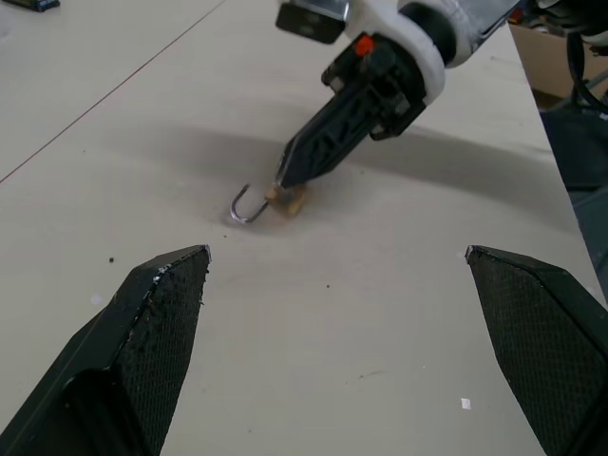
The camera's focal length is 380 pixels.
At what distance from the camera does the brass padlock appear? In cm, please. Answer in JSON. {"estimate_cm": 24.4}
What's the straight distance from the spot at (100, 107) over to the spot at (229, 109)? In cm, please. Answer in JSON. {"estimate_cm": 9.8}
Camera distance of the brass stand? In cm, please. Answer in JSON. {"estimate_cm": null}
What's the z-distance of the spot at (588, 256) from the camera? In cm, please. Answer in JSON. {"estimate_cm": 25.4}
